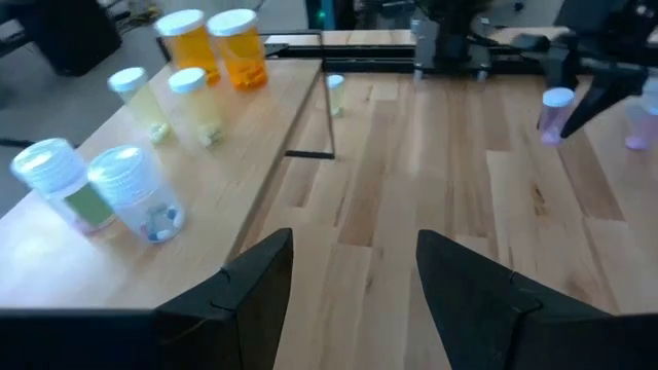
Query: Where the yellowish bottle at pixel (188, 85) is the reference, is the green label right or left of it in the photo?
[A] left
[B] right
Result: [A] left
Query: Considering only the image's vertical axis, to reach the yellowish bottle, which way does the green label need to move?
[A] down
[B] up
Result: [B] up
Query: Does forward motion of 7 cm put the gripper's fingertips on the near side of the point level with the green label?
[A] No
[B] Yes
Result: [B] Yes
